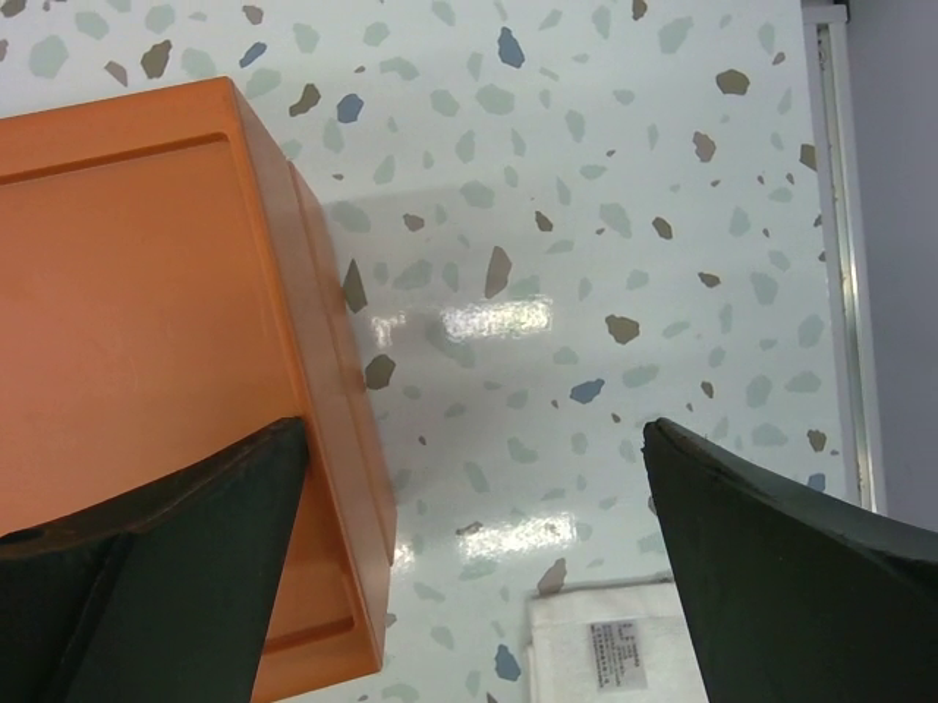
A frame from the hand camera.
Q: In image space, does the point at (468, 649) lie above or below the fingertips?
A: below
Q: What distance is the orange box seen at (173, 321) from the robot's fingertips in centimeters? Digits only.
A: 8
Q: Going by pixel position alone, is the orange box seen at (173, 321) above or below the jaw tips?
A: above
